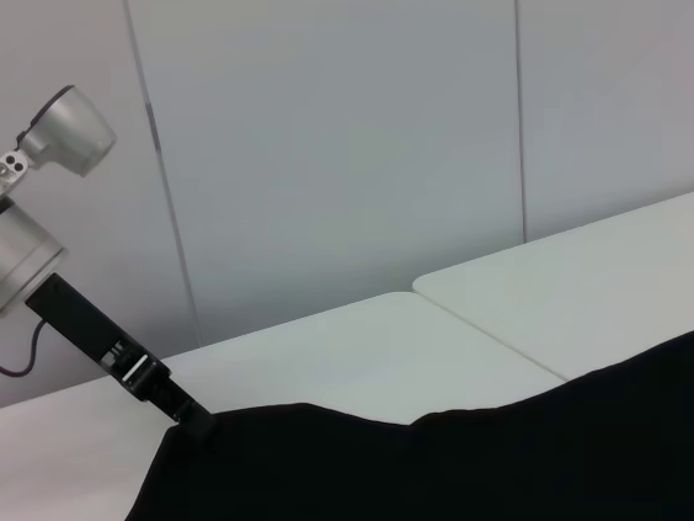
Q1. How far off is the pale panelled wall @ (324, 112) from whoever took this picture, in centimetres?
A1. About 75.6 centimetres

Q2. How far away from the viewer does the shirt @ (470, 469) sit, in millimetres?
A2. About 477 millimetres

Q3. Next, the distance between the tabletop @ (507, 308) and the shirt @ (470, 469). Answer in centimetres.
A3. About 25.5 centimetres

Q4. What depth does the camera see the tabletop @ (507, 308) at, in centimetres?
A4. About 70.5 centimetres

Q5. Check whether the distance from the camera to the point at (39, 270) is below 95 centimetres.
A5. Yes

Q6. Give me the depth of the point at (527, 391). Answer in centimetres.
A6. About 56.6 centimetres

